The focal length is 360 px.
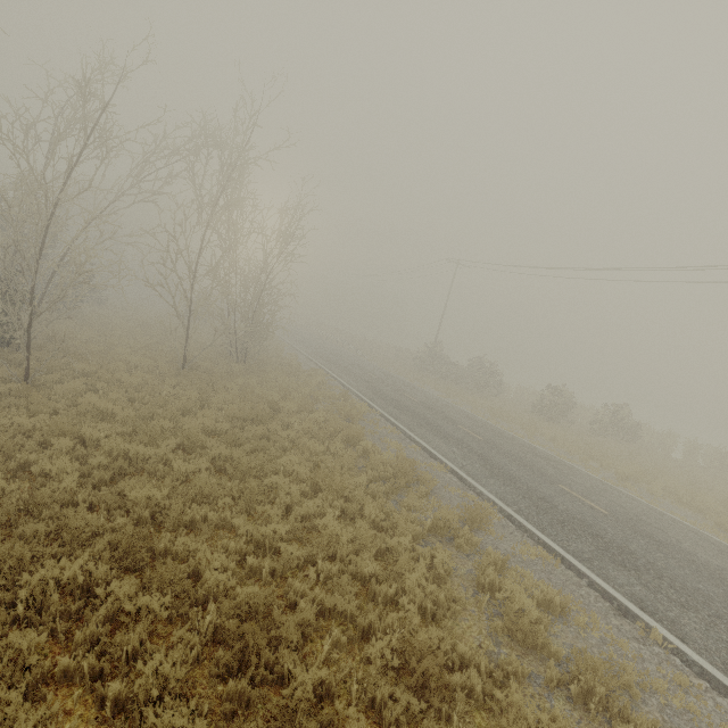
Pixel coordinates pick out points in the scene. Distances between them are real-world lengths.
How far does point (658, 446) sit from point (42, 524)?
106 feet

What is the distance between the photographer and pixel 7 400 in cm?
984

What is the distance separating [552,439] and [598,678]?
1749 centimetres

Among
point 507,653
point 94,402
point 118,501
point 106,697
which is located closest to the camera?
point 106,697

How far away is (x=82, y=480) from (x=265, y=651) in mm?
5714

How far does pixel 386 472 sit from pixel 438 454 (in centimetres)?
357

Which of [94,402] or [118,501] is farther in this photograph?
[94,402]

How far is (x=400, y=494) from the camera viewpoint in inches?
399

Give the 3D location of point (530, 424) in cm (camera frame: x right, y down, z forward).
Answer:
(1039, 379, 2269)

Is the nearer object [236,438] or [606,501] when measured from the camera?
[236,438]

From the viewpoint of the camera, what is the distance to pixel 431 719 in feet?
14.3

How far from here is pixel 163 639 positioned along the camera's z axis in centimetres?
486

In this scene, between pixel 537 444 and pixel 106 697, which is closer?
pixel 106 697

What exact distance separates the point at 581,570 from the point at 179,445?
10.5 m

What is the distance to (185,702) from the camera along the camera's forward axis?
3957 mm

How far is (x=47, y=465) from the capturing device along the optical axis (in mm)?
7043

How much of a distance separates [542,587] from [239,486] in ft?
21.9

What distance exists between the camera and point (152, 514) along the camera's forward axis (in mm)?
6973

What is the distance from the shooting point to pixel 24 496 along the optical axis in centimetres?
657

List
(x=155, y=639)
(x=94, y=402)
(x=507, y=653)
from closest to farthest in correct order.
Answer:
(x=155, y=639) → (x=507, y=653) → (x=94, y=402)
